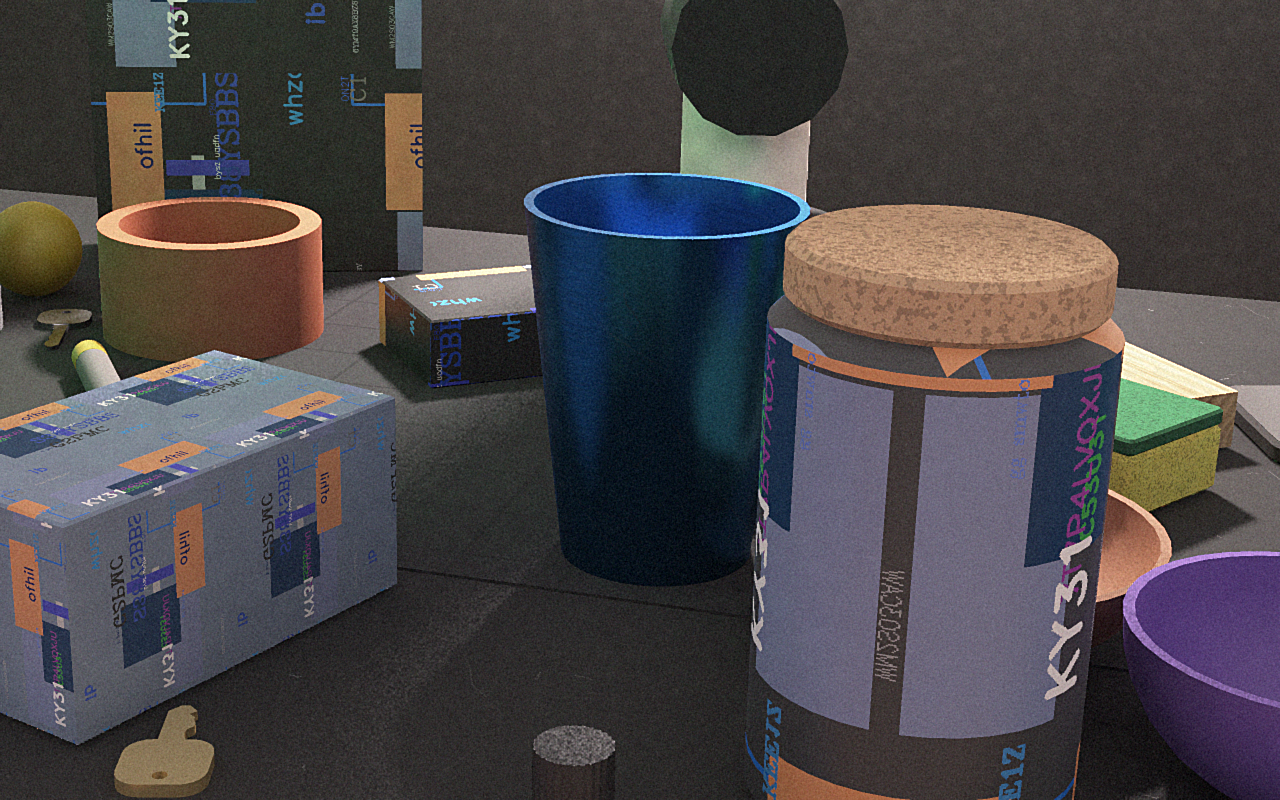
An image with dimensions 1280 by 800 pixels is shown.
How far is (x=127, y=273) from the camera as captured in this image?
2.685 ft

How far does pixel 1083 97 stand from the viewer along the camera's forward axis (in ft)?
3.954

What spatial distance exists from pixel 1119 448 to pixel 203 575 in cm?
31.2

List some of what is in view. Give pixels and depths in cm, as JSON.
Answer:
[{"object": "box", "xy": [183, 532], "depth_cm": 53.3}, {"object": "ball", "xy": [37, 249], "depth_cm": 88.7}]

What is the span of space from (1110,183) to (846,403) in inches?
32.55

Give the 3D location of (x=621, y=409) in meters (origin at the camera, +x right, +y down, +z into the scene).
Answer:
(-0.006, 0.003, 0.599)

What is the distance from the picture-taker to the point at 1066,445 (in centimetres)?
43.9

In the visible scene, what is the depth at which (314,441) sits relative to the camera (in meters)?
0.571

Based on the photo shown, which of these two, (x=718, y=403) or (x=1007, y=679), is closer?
(x=1007, y=679)

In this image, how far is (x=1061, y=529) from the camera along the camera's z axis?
0.446 metres

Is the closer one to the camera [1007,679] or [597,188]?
[1007,679]

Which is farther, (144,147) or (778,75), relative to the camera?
(144,147)

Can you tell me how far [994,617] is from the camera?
446mm

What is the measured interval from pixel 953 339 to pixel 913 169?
83.2cm

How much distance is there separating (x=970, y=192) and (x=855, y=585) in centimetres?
82.4

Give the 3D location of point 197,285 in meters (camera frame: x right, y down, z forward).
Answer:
(-0.180, -0.047, 0.812)

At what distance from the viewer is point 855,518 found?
44.4 centimetres

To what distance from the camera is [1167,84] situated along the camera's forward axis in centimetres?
119.1
